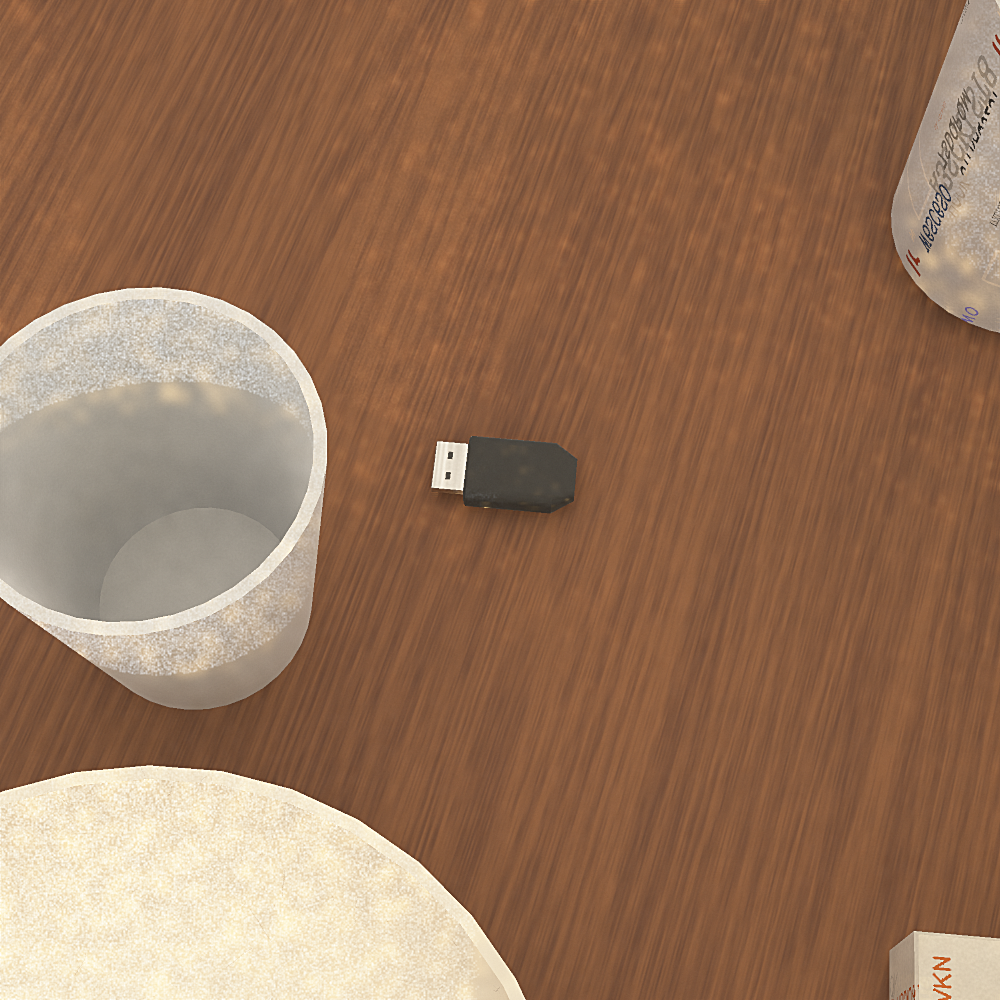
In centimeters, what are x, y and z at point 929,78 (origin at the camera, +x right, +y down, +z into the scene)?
(13.2, -13.0, 52.5)

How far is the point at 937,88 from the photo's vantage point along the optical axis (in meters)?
0.446

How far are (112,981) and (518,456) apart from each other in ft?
0.555

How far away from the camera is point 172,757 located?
17.19 inches

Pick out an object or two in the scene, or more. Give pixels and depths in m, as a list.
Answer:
- cup (162, 491): 0.450 m

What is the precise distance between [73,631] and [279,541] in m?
0.109

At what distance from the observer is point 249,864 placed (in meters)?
0.394

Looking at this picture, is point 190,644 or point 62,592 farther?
point 62,592

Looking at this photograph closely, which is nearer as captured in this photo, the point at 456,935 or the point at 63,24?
the point at 456,935

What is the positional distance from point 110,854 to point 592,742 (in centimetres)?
12.4

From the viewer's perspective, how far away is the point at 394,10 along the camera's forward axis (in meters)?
0.535

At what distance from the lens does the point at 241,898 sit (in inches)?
15.72

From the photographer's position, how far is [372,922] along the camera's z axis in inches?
15.29

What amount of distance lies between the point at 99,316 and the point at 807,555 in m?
0.197

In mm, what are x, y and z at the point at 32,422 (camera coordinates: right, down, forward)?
(-109, -18, 398)

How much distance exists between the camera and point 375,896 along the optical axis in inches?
15.10

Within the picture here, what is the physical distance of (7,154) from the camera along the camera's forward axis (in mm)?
513

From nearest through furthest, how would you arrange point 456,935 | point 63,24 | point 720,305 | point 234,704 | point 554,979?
point 456,935, point 554,979, point 234,704, point 720,305, point 63,24
